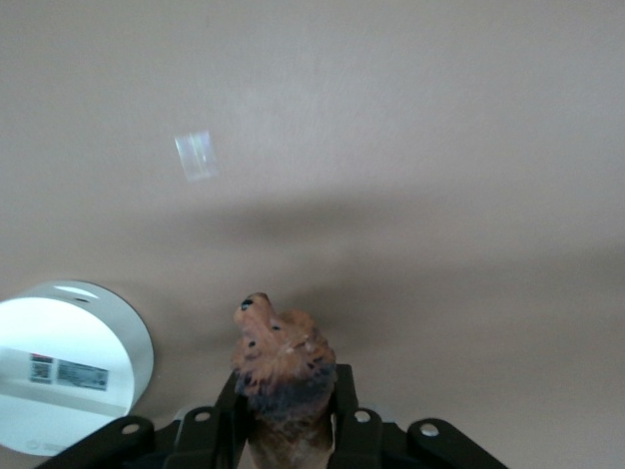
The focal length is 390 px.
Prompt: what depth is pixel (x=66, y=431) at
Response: 26.6 cm

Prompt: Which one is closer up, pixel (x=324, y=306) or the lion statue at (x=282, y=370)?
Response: the lion statue at (x=282, y=370)

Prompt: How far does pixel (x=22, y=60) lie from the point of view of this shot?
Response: 25.3 cm

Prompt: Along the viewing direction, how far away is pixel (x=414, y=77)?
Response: 26.7 cm

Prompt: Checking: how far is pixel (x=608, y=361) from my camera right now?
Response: 31.6 cm

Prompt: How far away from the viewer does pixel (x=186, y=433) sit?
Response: 10.7 cm

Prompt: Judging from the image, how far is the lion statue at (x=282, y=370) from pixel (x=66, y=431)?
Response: 23.8 cm

